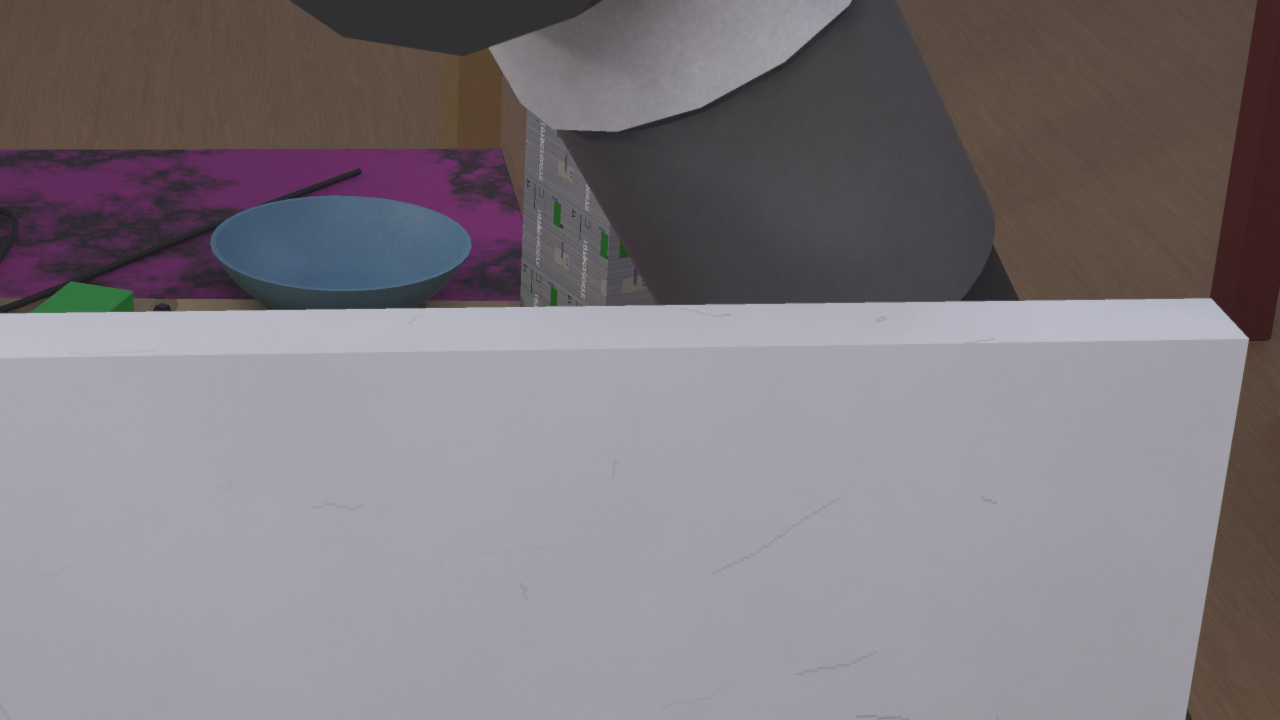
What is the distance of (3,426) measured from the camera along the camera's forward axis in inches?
17.30

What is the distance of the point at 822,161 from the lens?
47.9 centimetres

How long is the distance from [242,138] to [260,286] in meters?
2.25

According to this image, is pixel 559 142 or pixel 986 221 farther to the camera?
pixel 559 142

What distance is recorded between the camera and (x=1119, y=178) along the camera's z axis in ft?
11.80

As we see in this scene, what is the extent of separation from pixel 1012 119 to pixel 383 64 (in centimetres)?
99.8

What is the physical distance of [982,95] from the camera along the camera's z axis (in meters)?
3.93

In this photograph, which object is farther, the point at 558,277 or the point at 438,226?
the point at 438,226

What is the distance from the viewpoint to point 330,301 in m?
1.35

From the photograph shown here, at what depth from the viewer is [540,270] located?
1380mm

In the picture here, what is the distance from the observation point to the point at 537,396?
0.45 m

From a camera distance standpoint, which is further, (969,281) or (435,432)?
(969,281)

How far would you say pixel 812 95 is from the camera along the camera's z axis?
47.2 centimetres

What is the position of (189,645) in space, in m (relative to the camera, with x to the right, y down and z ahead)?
(-0.085, 0.054, 0.463)

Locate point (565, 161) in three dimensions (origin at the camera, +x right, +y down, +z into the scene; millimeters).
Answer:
(-40, -108, 1333)

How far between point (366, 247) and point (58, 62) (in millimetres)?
2511

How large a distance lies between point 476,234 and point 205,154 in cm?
22.6
